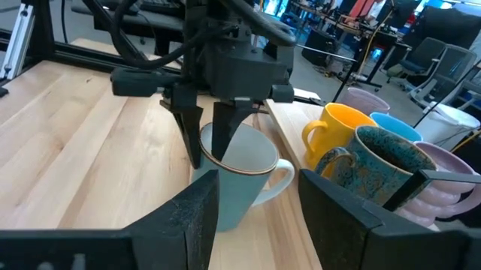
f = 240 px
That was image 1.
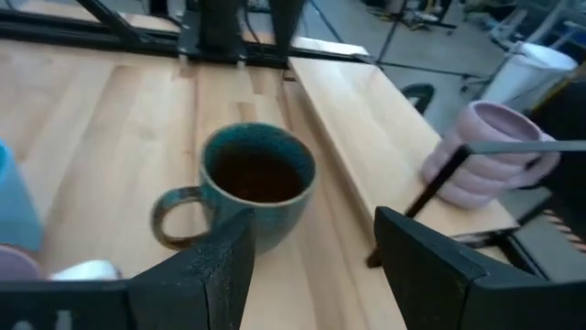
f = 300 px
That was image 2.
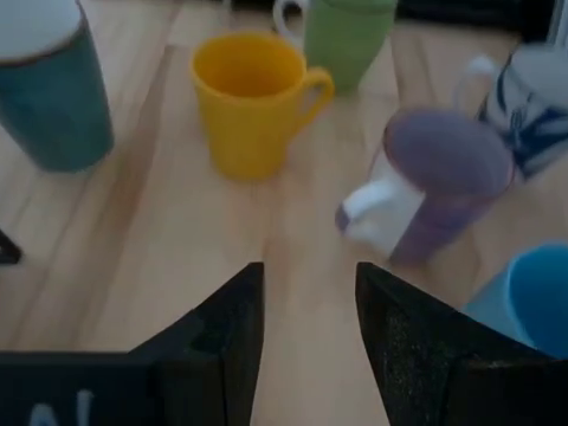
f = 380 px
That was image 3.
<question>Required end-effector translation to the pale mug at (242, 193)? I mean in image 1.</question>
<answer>0.3 inches left; 3.7 inches down; 5.1 inches forward.</answer>
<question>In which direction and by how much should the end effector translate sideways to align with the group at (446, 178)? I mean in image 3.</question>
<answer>4.7 inches right.</answer>
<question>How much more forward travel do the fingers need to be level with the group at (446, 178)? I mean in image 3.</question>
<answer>7.7 inches.</answer>
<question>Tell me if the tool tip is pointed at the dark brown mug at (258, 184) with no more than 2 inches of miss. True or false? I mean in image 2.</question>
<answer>False.</answer>
